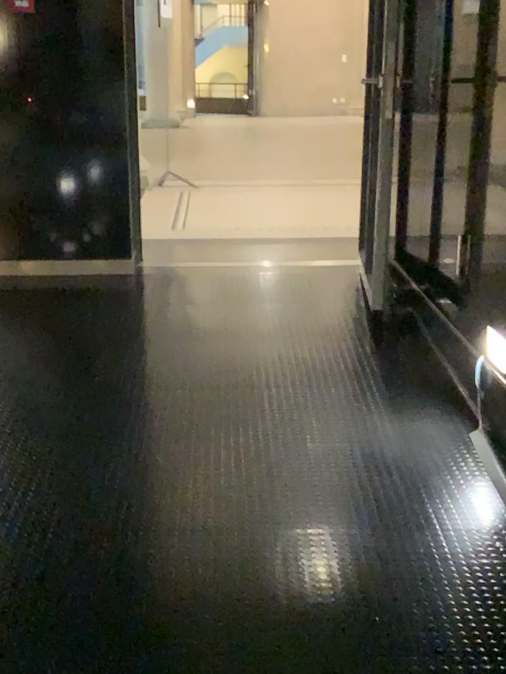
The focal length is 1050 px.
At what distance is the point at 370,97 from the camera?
4856 millimetres

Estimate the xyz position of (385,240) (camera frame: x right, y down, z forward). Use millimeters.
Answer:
(608, -441, 4920)

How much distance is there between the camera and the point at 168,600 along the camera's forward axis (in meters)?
2.73

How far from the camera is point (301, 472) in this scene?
11.5 feet

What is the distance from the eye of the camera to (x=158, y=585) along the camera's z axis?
2.80 meters

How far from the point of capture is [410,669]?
2.47 metres

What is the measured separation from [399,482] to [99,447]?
108 cm

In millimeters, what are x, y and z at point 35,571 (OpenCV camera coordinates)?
(-609, 654, 2881)

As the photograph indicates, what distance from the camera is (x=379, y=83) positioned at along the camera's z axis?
4.80 m

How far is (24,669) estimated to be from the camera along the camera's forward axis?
245 cm

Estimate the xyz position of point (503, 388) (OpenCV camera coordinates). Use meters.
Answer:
(0.84, 0.18, 3.58)

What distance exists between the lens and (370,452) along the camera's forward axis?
12.0 ft

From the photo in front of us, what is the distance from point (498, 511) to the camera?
10.6ft
